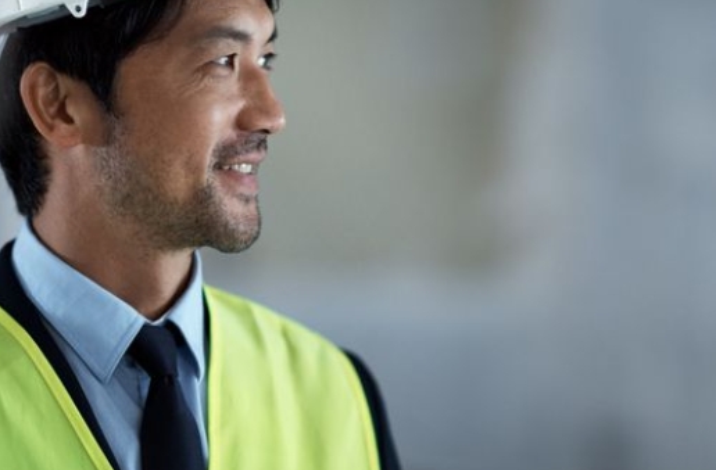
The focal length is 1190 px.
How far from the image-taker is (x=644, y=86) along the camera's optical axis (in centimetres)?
412

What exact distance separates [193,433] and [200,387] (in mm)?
86

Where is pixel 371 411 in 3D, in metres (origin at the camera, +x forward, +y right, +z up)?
(1.38, 0.02, -0.20)

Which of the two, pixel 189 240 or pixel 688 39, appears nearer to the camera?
pixel 189 240

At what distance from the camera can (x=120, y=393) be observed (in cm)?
120

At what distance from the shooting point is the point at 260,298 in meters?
4.85

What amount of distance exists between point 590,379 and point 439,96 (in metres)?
1.17

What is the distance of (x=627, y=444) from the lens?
13.8 feet

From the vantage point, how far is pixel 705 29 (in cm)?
403

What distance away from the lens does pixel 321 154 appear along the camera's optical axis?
4.65 m

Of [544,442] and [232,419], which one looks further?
[544,442]

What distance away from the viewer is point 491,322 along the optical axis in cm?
436

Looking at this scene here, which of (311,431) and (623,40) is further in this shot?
(623,40)

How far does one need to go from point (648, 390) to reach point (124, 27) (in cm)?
325

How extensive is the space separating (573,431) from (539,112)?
1149mm

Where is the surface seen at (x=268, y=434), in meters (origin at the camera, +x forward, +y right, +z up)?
(1.27, -0.10, -0.21)

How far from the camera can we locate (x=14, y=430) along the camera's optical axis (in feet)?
3.67

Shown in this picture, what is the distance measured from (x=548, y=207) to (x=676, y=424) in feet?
2.83

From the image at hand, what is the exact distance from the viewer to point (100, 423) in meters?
1.17

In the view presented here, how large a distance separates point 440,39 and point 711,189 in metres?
1.13

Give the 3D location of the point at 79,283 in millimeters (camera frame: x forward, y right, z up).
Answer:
(1224, -288, -50)
